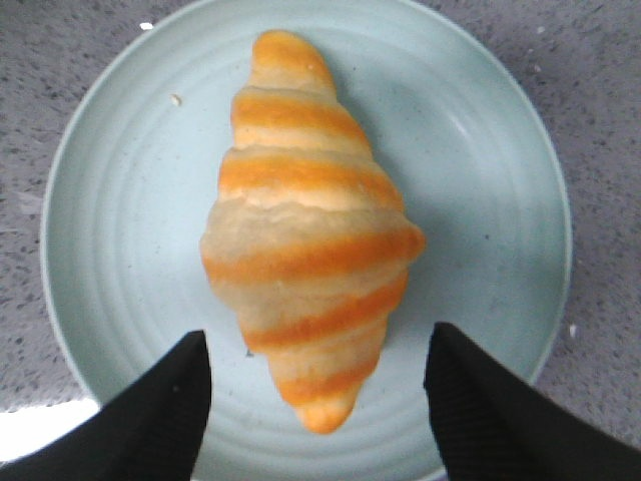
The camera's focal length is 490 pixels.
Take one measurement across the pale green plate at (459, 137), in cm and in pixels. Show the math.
Actual size: about 19.8 cm
Edges: (43, 240), (570, 240)
Size in pixels = 570 - 43 = 527 px
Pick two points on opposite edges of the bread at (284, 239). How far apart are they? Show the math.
Actual size: about 7.5 cm
Edges: (210, 282), (390, 179)
Size in pixels = sqrt((390 - 210)^2 + (282 - 179)^2) = 207 px
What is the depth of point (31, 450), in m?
0.197
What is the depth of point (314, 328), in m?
0.167
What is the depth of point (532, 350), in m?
0.188
